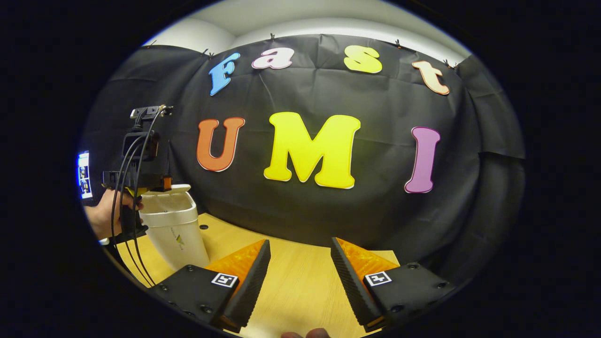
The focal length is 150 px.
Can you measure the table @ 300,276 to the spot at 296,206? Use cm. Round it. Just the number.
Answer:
33
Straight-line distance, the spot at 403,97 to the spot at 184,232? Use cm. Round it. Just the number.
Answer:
98
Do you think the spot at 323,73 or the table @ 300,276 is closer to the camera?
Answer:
table @ 300,276
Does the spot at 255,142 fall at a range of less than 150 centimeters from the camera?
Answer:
yes
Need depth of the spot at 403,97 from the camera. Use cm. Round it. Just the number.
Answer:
46
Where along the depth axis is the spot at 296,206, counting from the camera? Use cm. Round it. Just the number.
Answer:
60
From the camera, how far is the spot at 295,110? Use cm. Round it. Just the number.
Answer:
57
